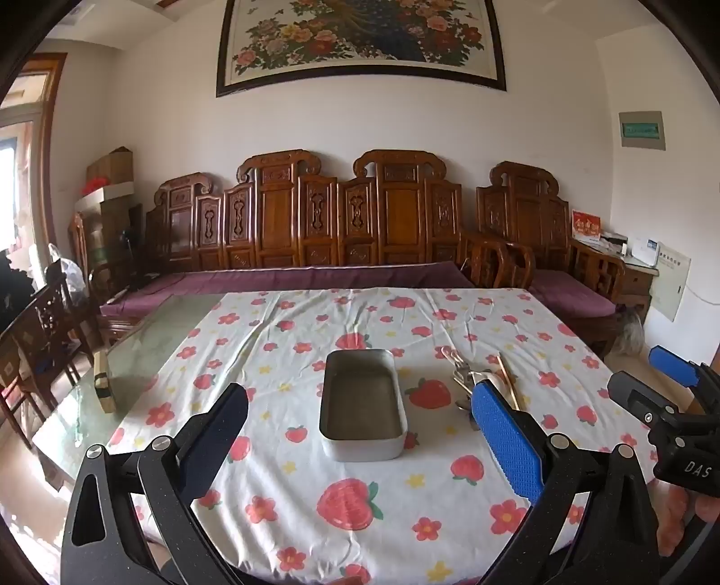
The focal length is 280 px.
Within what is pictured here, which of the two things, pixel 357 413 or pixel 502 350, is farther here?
pixel 502 350

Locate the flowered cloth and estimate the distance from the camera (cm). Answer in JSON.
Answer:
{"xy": [315, 495], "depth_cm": 29.9}

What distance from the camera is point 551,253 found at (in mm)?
1420

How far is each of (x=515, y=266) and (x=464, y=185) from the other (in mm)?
651

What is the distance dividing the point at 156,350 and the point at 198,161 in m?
1.425

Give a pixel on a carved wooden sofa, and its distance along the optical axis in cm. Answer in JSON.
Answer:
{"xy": [342, 225], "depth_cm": 146.8}

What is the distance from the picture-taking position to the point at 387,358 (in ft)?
1.651

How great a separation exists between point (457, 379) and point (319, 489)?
1.073ft

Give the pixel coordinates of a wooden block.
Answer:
(103, 382)

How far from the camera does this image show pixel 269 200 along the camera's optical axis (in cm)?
145.1

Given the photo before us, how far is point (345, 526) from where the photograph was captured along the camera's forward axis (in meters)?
0.257

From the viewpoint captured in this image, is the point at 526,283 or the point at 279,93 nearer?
the point at 526,283

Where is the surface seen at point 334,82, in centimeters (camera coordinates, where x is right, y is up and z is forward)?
(-14.7, 129.6, 121.3)

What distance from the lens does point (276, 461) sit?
1.133 ft

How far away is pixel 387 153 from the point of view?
1353 millimetres

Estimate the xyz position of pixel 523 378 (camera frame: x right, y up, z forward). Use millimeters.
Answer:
(336, -148, 484)

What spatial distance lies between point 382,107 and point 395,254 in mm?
880

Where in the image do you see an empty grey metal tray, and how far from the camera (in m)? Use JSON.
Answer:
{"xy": [362, 405], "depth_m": 0.454}

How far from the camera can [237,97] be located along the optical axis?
123.3 centimetres

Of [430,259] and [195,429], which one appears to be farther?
[430,259]

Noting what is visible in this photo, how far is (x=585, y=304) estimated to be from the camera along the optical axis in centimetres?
95.4
